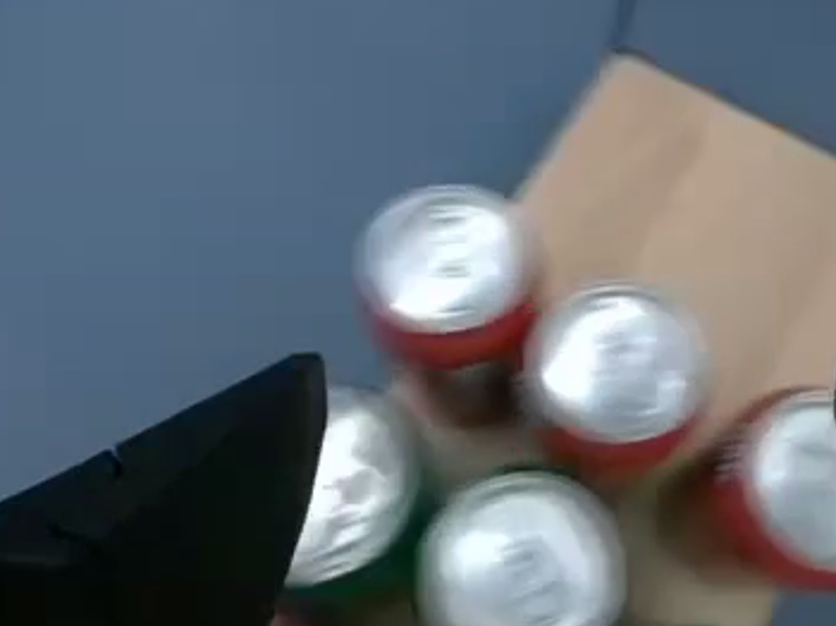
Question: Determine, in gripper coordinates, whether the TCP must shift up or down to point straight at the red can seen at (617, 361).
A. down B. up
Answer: A

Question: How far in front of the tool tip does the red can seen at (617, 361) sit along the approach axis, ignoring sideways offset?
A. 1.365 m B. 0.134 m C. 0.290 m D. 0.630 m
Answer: B

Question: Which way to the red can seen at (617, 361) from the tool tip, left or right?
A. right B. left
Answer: A

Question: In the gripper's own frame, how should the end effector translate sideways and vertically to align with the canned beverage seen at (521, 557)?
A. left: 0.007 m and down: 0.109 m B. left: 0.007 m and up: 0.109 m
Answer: A

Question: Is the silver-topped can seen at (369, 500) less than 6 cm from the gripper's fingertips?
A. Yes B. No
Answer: B

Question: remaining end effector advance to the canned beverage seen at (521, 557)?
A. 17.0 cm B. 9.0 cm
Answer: B

